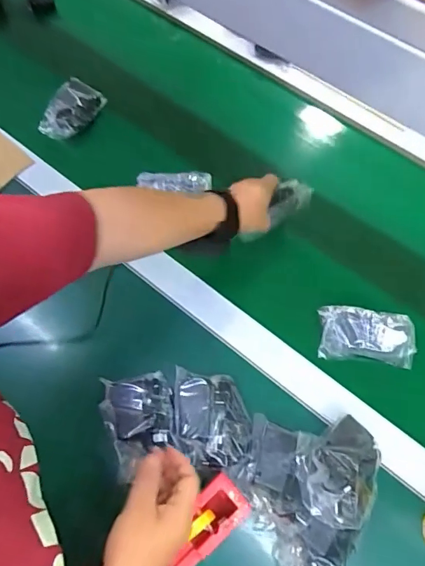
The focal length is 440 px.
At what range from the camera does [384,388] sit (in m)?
0.725

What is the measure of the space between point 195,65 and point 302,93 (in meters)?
0.270

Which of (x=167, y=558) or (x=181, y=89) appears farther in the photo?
(x=181, y=89)

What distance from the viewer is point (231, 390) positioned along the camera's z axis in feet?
1.855

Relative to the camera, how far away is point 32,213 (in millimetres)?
359

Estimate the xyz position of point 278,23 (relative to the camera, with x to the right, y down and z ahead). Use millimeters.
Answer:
(36, -142, 241)

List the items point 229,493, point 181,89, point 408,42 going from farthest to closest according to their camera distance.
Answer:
point 181,89
point 229,493
point 408,42

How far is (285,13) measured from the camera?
234 mm

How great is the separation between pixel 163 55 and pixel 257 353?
2.454 ft

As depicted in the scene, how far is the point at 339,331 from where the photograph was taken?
1.973 ft

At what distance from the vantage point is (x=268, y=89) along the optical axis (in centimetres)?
87.2

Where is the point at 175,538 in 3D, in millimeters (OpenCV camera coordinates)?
(-29, 202, 348)

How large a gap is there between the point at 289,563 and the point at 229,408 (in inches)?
6.99

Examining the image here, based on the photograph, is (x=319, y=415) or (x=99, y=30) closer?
(x=319, y=415)

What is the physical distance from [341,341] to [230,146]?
0.488m

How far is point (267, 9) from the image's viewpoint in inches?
9.40

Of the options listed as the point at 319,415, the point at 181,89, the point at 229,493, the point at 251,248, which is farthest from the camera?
the point at 181,89

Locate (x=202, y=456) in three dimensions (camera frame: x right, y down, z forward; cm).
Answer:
(-1.3, 20.8, 52.8)

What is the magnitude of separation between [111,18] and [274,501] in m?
1.037

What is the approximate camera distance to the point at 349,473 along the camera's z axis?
0.490 metres

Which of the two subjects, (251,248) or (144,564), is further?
(251,248)

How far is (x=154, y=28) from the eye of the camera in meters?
0.964

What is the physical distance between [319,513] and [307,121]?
0.687 metres
